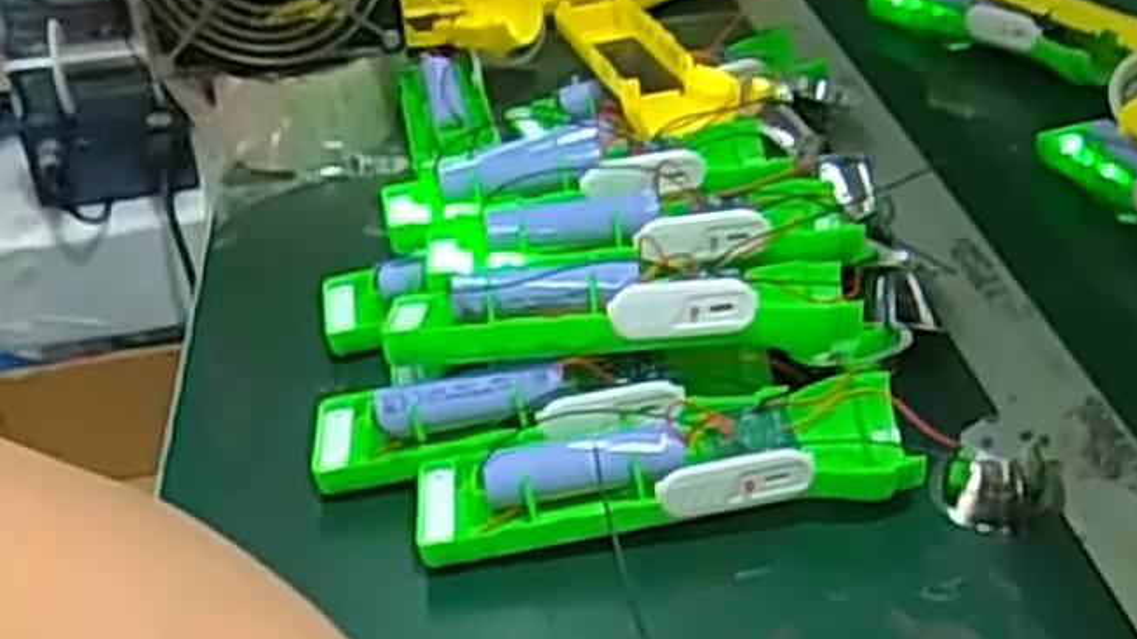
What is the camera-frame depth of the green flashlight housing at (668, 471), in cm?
46.4
